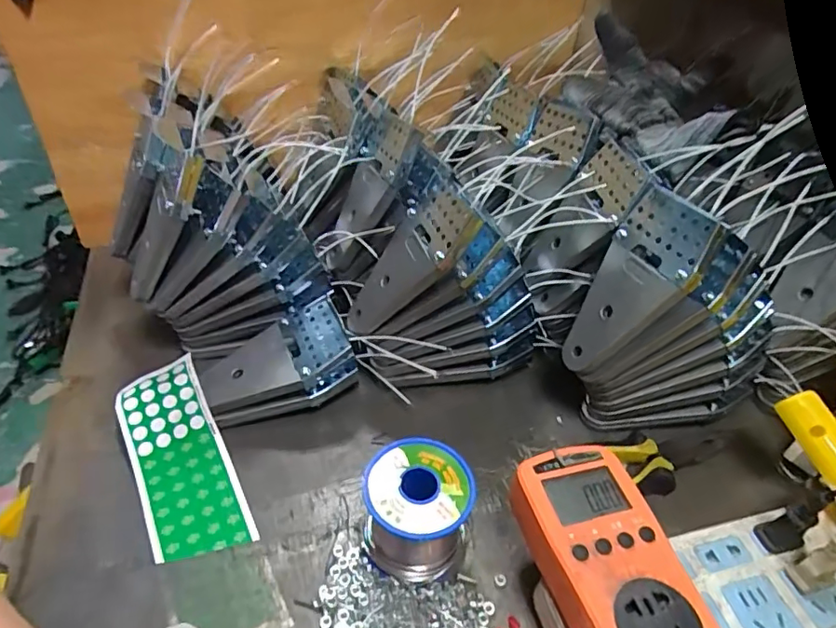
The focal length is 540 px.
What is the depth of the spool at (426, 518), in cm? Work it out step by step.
Edge pixels: (419, 437), (419, 583)
True span ≈ 9.2 cm
Span in pixels = 583 - 437 = 146 px
Depth = focal length * true span / span in pixels = 540 * 9.2 / 146 = 34.0 cm
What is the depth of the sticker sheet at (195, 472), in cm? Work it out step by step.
Edge pixels: (143, 375), (209, 551)
True span ≈ 13.3 cm
Span in pixels = sqrt((209 - 143)^2 + (551 - 375)^2) = 188 px
Depth = focal length * true span / span in pixels = 540 * 13.3 / 188 = 38.2 cm
